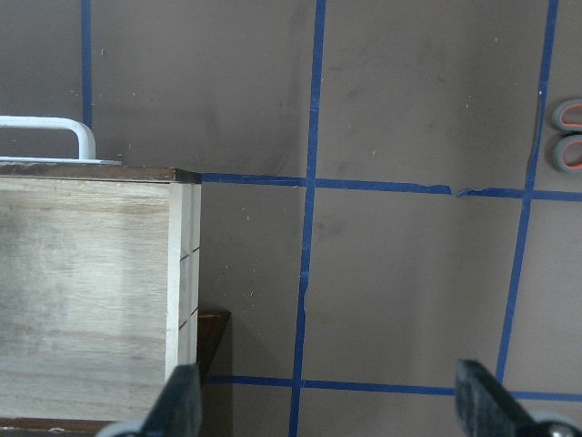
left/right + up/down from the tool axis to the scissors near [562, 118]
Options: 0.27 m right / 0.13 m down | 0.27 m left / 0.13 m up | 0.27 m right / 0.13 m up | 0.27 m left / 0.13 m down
0.27 m right / 0.13 m up
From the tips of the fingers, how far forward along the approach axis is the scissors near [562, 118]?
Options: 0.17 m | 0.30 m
0.30 m
